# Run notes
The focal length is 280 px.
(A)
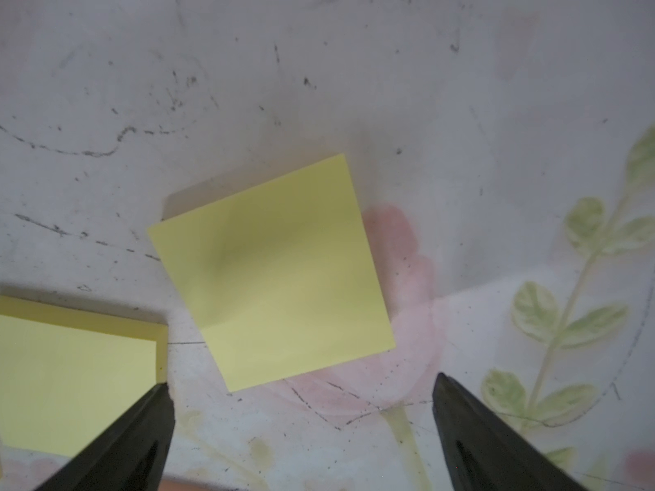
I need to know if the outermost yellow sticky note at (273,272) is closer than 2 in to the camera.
no
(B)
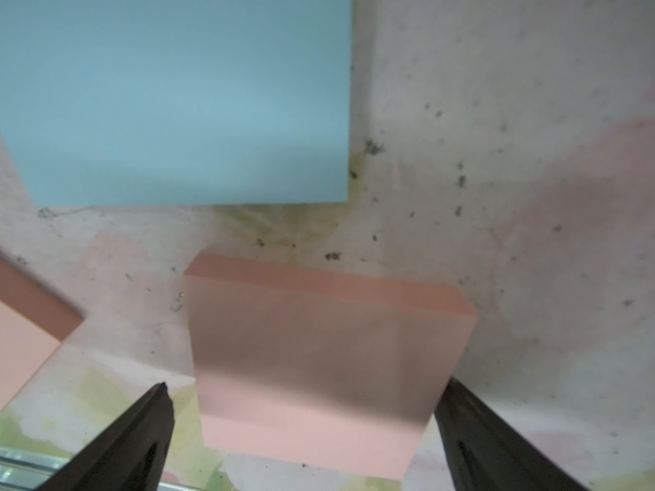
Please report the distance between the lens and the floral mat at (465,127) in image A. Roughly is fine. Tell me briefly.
Looks like 4 in.
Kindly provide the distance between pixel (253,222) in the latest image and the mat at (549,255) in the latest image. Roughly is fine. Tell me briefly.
Looks like 3 in.
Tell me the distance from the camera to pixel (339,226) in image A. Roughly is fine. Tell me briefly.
Estimated at 4 in.
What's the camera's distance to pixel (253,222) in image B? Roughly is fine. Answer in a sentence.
It's 3 in away.
